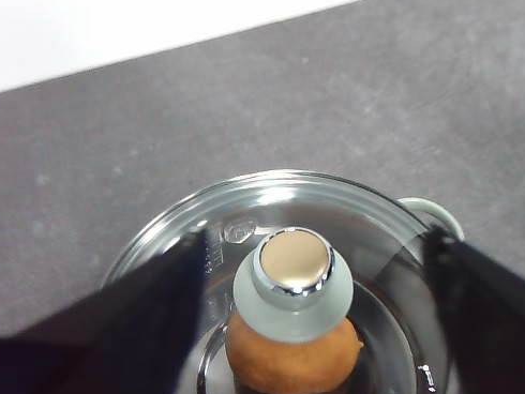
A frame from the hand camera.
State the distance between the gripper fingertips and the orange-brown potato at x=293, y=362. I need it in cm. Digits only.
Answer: 20.0
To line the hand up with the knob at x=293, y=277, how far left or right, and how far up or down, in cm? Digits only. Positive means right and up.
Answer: [-1.3, -9.0]
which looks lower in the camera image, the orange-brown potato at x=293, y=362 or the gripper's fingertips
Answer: the orange-brown potato at x=293, y=362
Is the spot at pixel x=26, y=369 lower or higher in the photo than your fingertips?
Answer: lower
